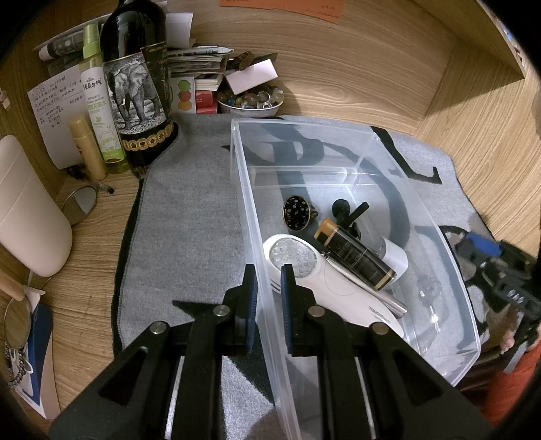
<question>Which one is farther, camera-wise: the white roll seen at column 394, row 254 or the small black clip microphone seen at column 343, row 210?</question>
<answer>The small black clip microphone.</answer>
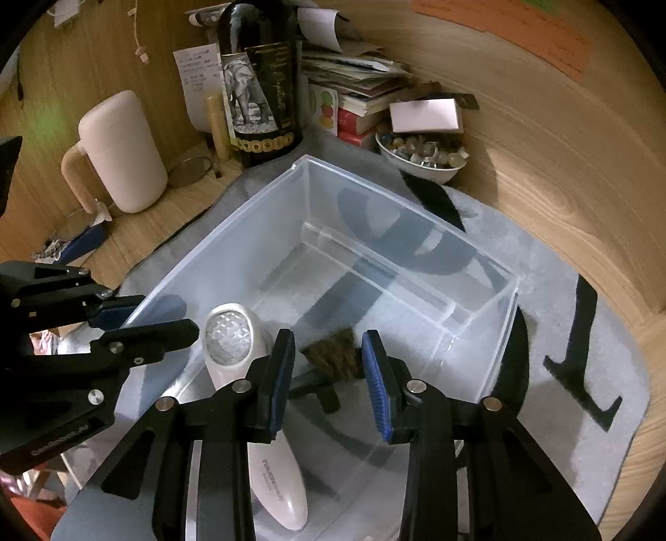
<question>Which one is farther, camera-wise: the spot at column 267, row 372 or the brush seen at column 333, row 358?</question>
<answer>The brush seen at column 333, row 358.</answer>
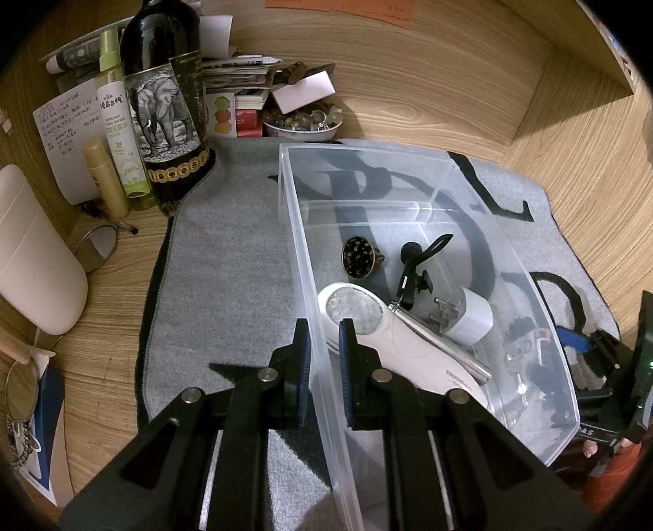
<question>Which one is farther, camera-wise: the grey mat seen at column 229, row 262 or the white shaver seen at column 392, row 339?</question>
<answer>The grey mat.</answer>
